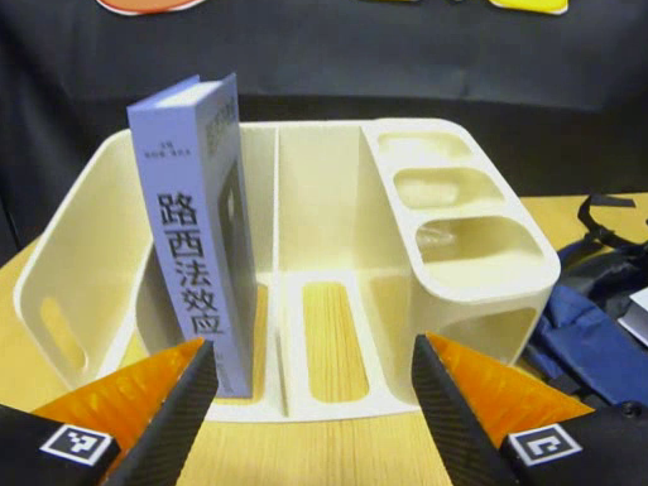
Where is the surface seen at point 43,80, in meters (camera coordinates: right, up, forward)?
(-0.482, 0.291, 0.503)

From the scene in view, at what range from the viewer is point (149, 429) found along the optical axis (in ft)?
0.29

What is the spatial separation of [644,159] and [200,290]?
30.25 inches

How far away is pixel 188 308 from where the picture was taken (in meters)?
0.21

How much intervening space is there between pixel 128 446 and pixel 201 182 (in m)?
0.13

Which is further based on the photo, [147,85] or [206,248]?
[147,85]

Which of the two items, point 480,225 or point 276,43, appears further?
point 276,43

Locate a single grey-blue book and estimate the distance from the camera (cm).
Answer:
(192, 225), 18.2 cm

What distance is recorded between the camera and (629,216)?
1.717ft

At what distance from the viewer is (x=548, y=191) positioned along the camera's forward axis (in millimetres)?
602

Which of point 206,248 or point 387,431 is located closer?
point 206,248

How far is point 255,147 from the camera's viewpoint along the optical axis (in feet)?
1.12

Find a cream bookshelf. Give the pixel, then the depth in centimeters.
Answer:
(320, 251), 41.4 centimeters

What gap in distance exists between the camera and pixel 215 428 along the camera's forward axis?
23.7 cm

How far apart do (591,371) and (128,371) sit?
1.069 feet

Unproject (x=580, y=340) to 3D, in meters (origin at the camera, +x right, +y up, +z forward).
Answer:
(0.225, -0.108, 0.295)

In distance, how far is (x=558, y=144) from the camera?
0.55 metres

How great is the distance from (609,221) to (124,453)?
66.9 centimetres

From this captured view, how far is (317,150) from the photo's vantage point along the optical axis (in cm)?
35.3
